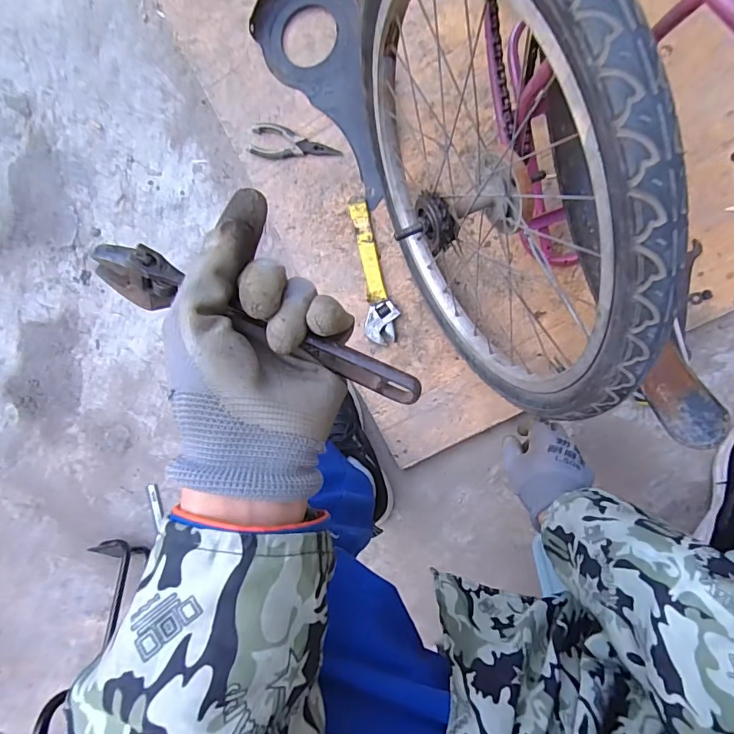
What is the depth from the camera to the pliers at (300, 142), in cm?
73.7
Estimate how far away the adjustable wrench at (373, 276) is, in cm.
71.9
